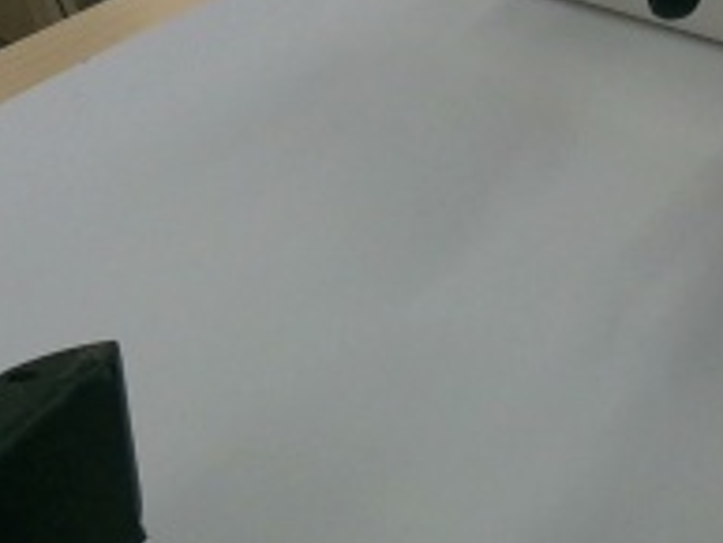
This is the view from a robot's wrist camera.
Input: How far does pixel (207, 338) lie from the point of view of this shot? Use cm. Leave out the unit.
Output: 26.3
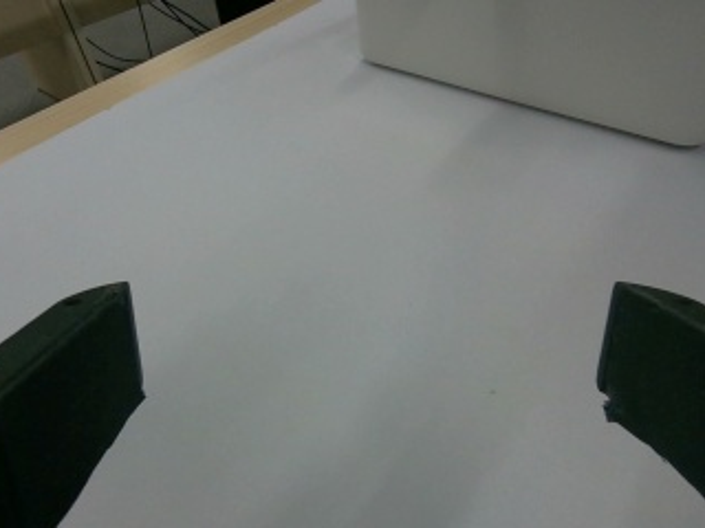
Input: How far does pixel (699, 381) lie from the point of view of this shot? Use cm. Leave out the unit.
Output: 7.7
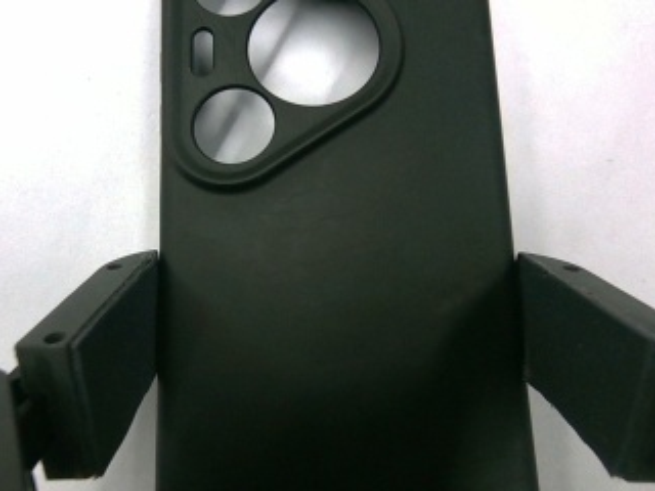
Input: How far does pixel (297, 412) lie from the point of view of this shot? Use cm. Leave out the unit.
Output: 8.3
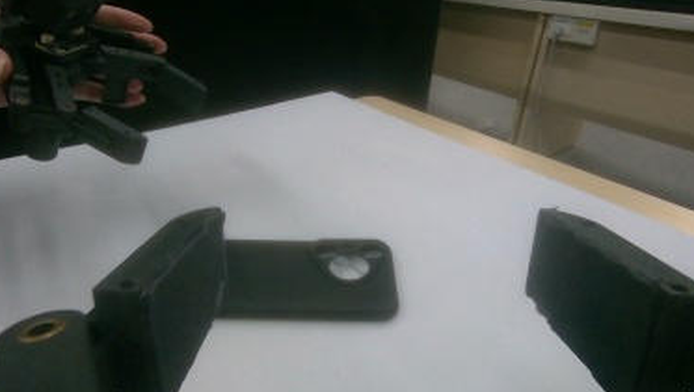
Input: How far does pixel (518, 329) lie from the point of view of this shot? Use cm. Leave out the unit.
Output: 26.0
